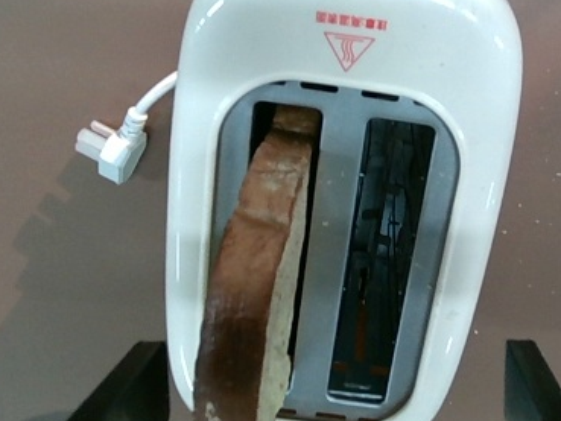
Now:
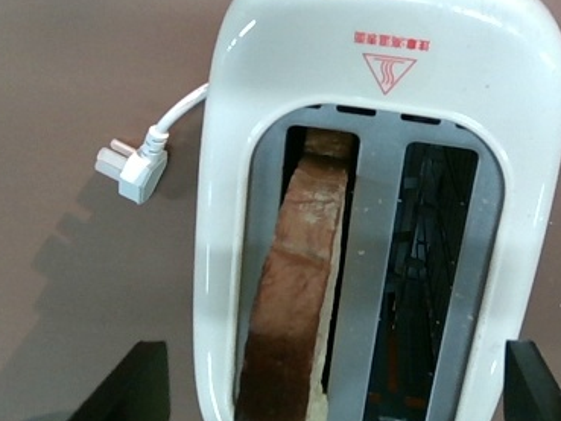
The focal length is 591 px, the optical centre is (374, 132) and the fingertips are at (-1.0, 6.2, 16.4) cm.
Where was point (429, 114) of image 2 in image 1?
[388, 91]
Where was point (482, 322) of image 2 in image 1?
[440, 291]
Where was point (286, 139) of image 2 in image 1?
[253, 114]
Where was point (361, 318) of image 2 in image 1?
[325, 287]
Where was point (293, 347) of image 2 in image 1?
[250, 301]
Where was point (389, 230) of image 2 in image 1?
[352, 202]
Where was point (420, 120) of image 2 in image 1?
[379, 97]
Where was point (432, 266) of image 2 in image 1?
[402, 245]
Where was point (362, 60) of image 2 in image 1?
[324, 38]
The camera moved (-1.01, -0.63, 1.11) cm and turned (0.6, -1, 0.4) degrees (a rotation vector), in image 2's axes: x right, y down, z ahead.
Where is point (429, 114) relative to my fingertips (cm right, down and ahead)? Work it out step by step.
In image 1: (388, 91)
Lens distortion: small
Corrected for the turn = (388, 91) rotated by (-0.6, 1, -0.4) degrees = (398, 97)
Parallax in x = 398 - 429 = -31 px
Pixels from centre = 398 - 374 = 24 px
Depth = (focal length × move right - pixels from centre × move ahead) / parallax = (591 × (-1.01) - 24 × 1.11) / (-31) = (-596.91 - 26.64) / (-31) = -623.55 / (-31) = 20.1 cm
Right of the camera = (x - centre x) × depth / focal length = (429 - 374) × 20.1 / 591 = 1.9 cm
Down from the camera = (y - centre y) × depth / focal length = (114 - 132) × 20.1 / 591 = -0.6 cm
Offset = (right, down, depth) - fingertips = (1.9, -0.6, 20.1) - (-1.0, 6.2, 16.4) = (2.9, -6.8, 3.7) cm
Is that point where the fingertips would close? no
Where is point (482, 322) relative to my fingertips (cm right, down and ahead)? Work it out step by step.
In image 1: (440, 291)
Lens distortion: small
Corrected for the turn = (440, 291) rotated by (-0.6, 1, -0.4) degrees = (452, 297)
Parallax in x = 452 - 482 = -30 px
Pixels from centre = 452 - 374 = 78 px
Depth = (focal length × move right - pixels from centre × move ahead) / parallax = (591 × (-1.01) - 78 × 1.11) / (-30) = (-596.91 - 86.58) / (-30) = -683.49 / (-30) = 22.8 cm
Right of the camera = (x - centre x) × depth / focal length = (482 - 374) × 22.8 / 591 = 4.2 cm
Down from the camera = (y - centre y) × depth / focal length = (322 - 132) × 22.8 / 591 = 7.3 cm
Offset = (right, down, depth) - fingertips = (4.2, 7.3, 22.8) - (-1.0, 6.2, 16.4) = (5.2, 1.1, 6.4) cm
Is that point where the fingertips would close? no
